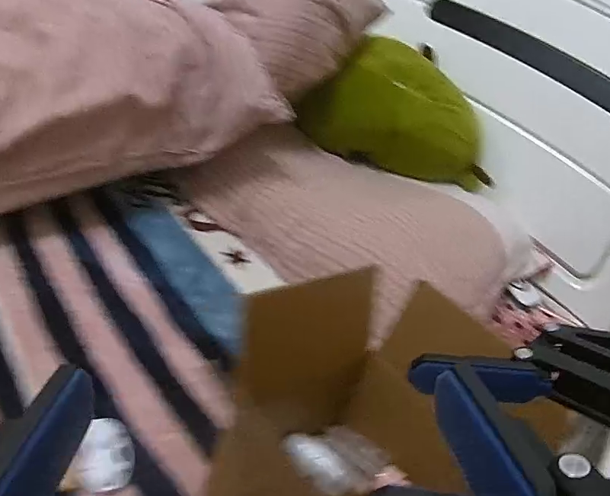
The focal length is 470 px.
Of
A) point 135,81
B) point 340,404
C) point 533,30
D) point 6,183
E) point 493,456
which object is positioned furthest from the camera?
point 533,30

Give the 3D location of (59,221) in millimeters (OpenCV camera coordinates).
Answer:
(-302, -32, 521)

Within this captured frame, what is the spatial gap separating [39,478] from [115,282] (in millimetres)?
421

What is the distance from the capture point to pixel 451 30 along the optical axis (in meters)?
0.821

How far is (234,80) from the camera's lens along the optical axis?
561mm

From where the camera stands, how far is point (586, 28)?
65.4 centimetres

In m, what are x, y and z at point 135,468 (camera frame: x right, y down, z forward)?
(-0.123, 0.166, 0.304)

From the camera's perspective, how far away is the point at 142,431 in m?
0.336

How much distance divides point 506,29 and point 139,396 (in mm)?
841

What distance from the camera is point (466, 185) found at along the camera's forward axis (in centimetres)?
74.9

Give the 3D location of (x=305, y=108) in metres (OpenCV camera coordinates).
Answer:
(0.002, -0.238, 0.778)

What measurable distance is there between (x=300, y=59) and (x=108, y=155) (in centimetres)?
30.9

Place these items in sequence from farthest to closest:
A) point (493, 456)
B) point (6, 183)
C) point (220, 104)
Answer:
point (220, 104), point (6, 183), point (493, 456)

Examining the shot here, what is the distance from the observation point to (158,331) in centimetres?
43.6

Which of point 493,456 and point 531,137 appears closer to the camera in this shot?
point 493,456

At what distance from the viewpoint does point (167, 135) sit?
1.836 ft

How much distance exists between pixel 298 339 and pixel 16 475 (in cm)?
23.1

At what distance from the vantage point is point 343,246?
555mm

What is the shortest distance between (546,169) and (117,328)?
0.717 m

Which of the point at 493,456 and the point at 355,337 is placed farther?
the point at 355,337

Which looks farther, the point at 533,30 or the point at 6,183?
the point at 533,30

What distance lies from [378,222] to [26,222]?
1.449 feet

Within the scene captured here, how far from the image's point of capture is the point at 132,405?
352 mm
